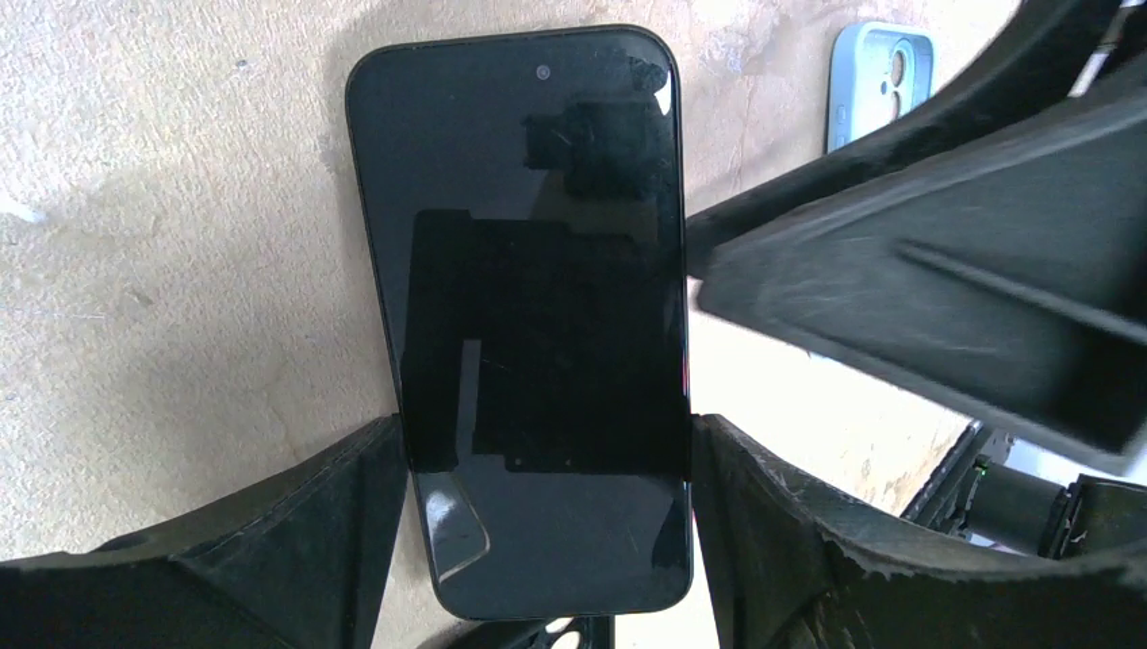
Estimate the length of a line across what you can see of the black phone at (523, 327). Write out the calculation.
True span ≈ 6.9 cm
Edges: (388, 339), (685, 313)
Span in pixels = √((685 − 388)² + (339 − 313)²) = 298 px
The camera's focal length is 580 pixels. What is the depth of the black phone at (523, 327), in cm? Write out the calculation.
Distance from the camera = focal length × true span ÷ span in pixels = 580 × 6.9 ÷ 298 = 13.4 cm
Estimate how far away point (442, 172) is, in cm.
12.7
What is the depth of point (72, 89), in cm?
9.9
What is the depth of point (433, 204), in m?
0.129
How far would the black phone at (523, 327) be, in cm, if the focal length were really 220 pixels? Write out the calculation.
Distance from the camera = focal length × true span ÷ span in pixels = 220 × 6.9 ÷ 298 = 5.1 cm
